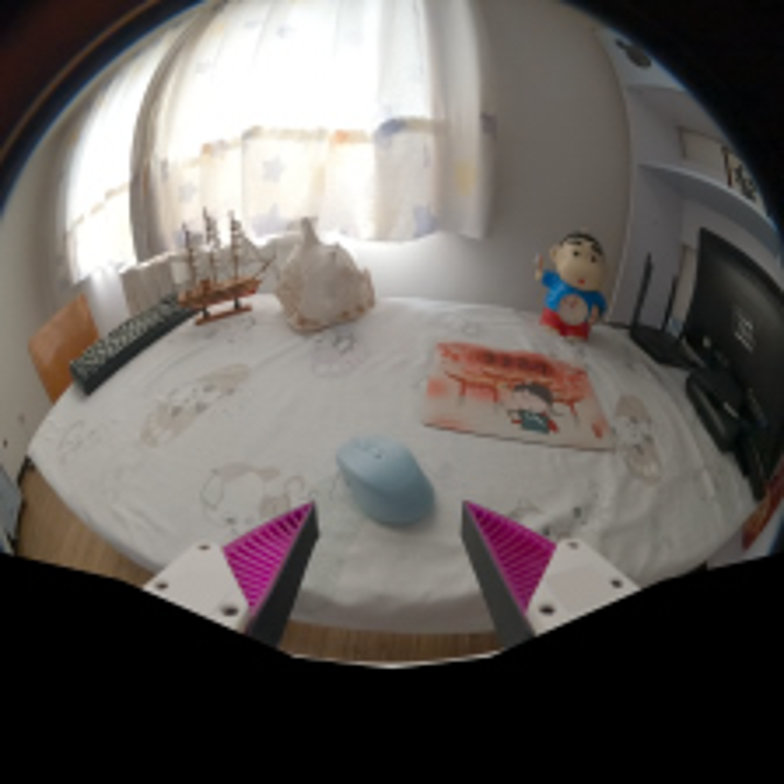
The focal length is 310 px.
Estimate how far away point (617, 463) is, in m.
0.293
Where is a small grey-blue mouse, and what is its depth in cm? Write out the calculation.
Position in the image: (386, 484)
Endpoints: (353, 495), (419, 462)
Apparent size = √((419 - 353)² + (495 - 462)²) = 74 px
Physical size ≈ 6.3 cm
Distance = focal length × physical size / apparent size = 310 × 6.3 / 74 = 26.4 cm
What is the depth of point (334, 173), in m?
0.591
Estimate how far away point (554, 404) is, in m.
0.380
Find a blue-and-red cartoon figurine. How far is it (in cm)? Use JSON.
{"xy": [575, 302], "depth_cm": 49.3}
